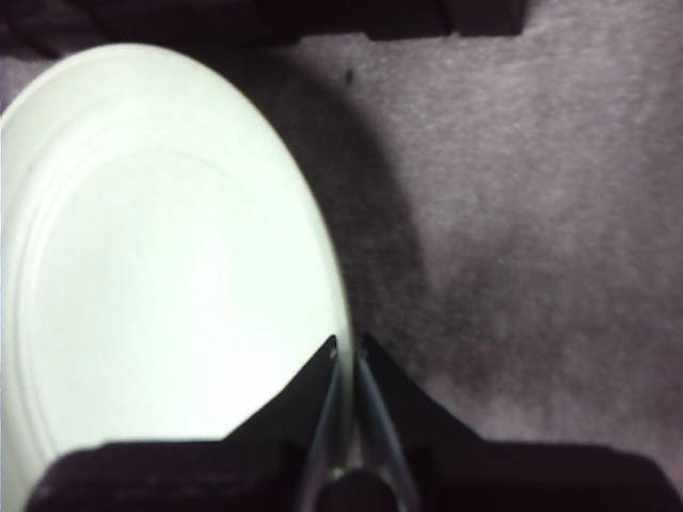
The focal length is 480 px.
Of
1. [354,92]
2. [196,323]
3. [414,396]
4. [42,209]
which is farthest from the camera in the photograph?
[42,209]

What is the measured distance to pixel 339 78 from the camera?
15.0 centimetres

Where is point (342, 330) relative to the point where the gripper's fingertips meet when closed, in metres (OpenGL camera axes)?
(-0.002, 0.007, 0.016)

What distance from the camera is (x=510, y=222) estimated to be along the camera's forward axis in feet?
0.414

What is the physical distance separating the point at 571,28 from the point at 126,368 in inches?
7.26

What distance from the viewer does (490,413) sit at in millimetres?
127

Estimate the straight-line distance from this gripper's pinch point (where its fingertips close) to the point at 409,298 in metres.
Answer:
0.022

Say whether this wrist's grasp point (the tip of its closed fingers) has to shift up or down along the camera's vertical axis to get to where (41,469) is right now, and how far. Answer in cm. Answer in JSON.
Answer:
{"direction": "down", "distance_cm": 6.1}

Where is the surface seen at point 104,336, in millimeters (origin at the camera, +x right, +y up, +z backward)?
(-97, -32, -190)

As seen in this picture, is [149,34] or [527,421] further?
[149,34]

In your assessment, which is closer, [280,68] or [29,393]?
[280,68]

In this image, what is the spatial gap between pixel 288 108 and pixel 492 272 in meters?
0.084

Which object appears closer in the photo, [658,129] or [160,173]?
[658,129]

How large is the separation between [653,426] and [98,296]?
188mm

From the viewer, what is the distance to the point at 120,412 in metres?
0.187

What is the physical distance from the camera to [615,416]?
0.375ft

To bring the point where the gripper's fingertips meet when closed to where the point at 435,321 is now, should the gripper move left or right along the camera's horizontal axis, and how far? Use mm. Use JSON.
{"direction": "right", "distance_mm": 24}

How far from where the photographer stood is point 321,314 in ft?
0.457

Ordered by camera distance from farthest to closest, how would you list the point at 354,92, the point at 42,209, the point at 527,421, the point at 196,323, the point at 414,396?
the point at 42,209 > the point at 196,323 > the point at 354,92 > the point at 527,421 > the point at 414,396

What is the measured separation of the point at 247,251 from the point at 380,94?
2.51 inches

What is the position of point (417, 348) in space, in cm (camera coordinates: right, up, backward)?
(1.9, -2.7, -13.7)

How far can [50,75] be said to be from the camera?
0.556 ft

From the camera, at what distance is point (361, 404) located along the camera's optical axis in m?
0.110

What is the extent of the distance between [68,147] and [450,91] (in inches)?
5.65

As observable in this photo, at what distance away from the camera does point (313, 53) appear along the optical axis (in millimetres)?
154

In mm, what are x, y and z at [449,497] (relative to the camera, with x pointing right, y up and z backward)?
(11, -27, -54)

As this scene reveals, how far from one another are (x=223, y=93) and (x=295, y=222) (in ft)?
0.147
